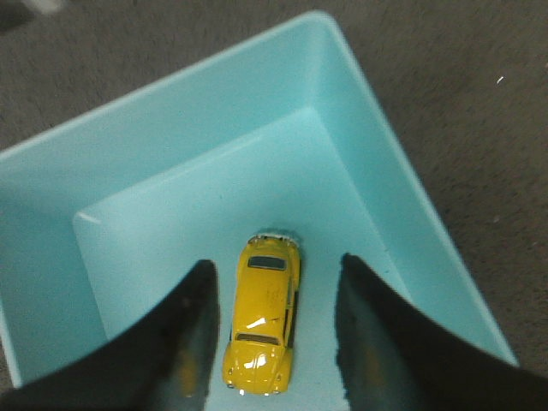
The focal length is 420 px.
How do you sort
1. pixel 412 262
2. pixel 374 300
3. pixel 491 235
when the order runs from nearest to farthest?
pixel 374 300 → pixel 412 262 → pixel 491 235

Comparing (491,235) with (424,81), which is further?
(424,81)

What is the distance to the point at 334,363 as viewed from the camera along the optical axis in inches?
11.84

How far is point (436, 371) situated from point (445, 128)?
30.8 centimetres

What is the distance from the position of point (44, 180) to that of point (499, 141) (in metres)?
0.331

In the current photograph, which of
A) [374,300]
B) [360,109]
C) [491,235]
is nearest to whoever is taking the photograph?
[374,300]

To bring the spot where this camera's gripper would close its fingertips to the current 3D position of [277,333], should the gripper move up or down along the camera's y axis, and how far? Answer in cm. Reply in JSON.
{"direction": "down", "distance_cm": 6.2}

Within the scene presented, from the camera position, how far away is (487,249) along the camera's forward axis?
0.313 meters

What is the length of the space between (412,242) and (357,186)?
0.070m

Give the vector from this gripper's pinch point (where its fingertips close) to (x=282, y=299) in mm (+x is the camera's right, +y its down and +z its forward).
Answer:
(6, 40, 162)

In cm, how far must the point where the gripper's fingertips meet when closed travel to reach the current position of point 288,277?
17.0

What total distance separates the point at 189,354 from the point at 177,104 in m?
0.199

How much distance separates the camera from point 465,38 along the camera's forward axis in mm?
355

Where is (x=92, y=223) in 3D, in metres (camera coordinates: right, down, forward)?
(-0.144, 0.027, 0.335)

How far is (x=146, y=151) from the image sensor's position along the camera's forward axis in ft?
0.965

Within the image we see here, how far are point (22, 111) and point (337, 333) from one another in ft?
1.146

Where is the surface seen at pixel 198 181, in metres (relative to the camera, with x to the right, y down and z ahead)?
(-0.061, -0.005, 0.335)

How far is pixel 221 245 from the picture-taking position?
32.5 centimetres

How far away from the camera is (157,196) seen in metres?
0.335

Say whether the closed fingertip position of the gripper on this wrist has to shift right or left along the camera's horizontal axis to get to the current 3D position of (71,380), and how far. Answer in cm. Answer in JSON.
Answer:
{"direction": "left", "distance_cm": 2.7}

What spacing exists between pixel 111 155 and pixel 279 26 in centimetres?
13.7

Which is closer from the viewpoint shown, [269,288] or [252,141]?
[269,288]

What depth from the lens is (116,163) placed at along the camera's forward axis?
0.295 metres

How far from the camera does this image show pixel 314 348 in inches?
11.97

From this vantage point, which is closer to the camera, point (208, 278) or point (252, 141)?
point (208, 278)

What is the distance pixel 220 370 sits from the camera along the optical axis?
30.7cm

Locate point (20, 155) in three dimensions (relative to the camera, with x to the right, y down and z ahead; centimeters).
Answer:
(-14.7, -1.9, 24.6)
